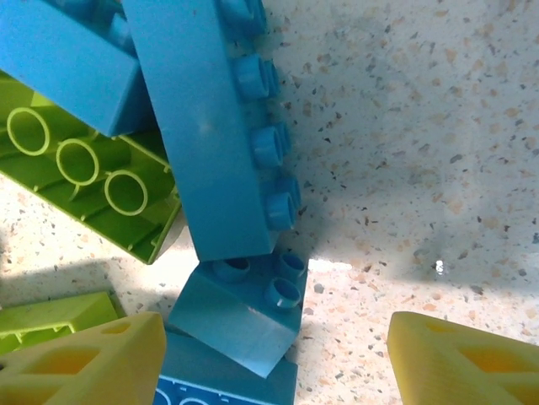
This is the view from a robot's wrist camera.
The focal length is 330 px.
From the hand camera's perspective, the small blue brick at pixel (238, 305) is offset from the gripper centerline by 12 mm up.
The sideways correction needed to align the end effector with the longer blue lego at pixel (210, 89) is 14 mm left.
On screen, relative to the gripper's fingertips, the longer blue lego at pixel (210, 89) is higher.
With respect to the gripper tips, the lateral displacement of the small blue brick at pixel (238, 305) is 10 mm left.
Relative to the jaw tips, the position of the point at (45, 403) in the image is lower.
